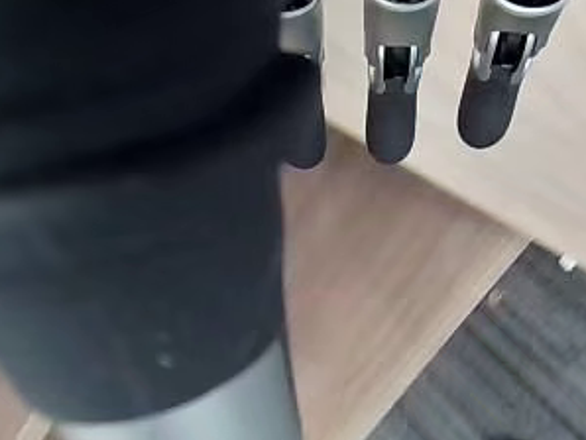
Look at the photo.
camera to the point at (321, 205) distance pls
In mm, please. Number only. 749
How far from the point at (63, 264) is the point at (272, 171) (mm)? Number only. 23
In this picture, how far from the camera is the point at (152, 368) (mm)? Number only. 63
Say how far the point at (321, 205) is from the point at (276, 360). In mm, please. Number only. 677
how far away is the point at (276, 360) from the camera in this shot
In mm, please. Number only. 74
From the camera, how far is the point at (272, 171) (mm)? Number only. 66
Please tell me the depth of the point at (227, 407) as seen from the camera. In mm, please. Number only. 68
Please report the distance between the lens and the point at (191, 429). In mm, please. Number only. 66
